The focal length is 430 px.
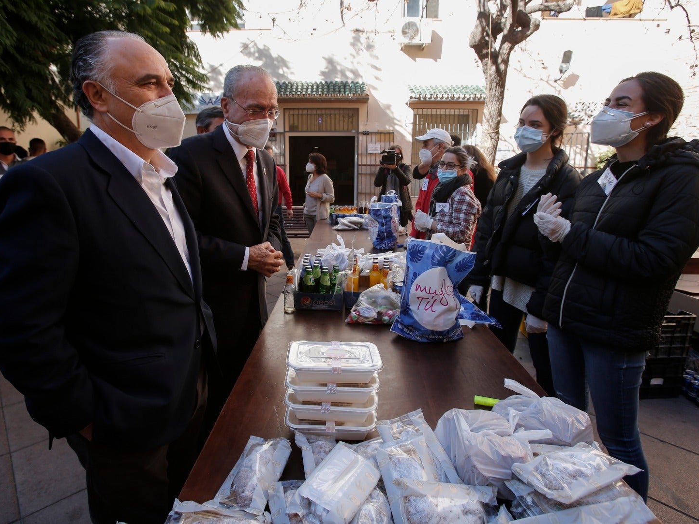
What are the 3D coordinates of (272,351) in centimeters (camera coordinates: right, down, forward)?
(-33, 38, 183)

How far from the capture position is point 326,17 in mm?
12762

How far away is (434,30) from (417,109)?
223 centimetres

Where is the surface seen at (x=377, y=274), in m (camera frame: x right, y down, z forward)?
(0.17, 0.08, 2.67)

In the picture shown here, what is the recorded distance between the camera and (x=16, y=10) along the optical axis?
3.85 m

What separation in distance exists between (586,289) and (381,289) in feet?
3.11

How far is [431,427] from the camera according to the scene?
51.8 inches

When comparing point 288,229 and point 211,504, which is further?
point 288,229

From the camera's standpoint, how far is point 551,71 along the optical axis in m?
12.6

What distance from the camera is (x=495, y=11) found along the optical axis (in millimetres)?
7822

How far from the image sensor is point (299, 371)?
4.07 ft

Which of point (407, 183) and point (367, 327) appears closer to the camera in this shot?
point (367, 327)

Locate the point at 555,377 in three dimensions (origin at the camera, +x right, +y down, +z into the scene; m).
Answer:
(0.98, 0.55, 2.07)

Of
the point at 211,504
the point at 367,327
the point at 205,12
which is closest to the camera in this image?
the point at 211,504

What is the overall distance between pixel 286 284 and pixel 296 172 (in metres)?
13.5

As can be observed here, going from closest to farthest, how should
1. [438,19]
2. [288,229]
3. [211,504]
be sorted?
[211,504]
[288,229]
[438,19]

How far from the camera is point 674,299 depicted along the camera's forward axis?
12.5 feet

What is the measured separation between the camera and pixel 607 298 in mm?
1742

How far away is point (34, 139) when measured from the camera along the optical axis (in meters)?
7.19

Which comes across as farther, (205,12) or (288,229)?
(288,229)

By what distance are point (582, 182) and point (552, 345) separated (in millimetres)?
774

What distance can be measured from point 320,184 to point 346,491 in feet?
22.4

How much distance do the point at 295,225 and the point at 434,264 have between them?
8982 millimetres
